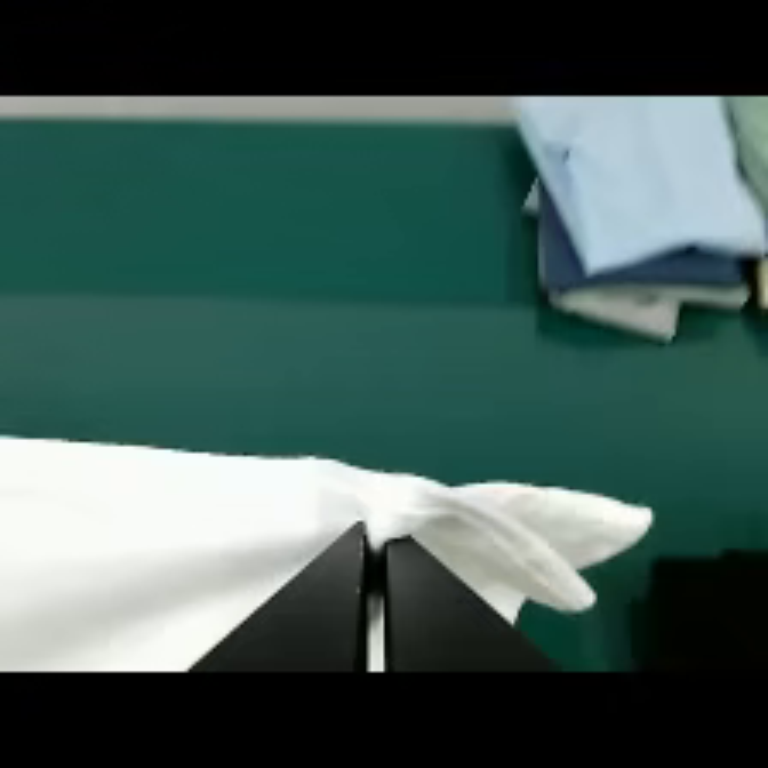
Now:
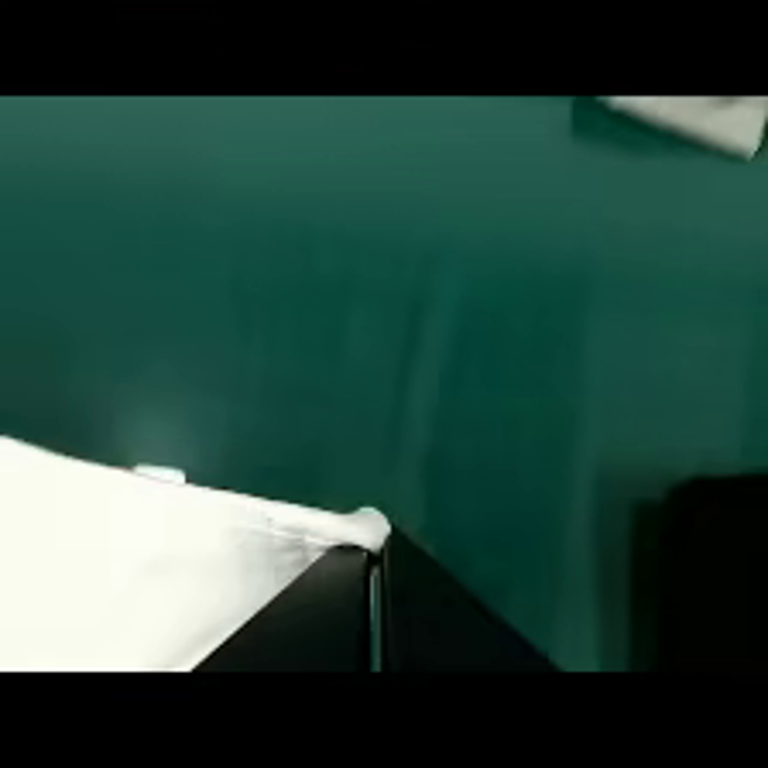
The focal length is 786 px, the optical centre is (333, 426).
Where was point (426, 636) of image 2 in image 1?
on the gripper
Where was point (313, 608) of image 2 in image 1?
on the gripper
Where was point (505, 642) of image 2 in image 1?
on the gripper
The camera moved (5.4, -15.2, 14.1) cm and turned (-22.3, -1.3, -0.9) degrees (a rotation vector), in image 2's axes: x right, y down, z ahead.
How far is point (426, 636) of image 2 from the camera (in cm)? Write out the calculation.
In image 1: it moves with the camera, so can't triangulate
Depth by eye ≈ 11.8 cm
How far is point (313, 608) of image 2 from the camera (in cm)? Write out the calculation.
In image 1: it moves with the camera, so can't triangulate
Depth by eye ≈ 12.3 cm
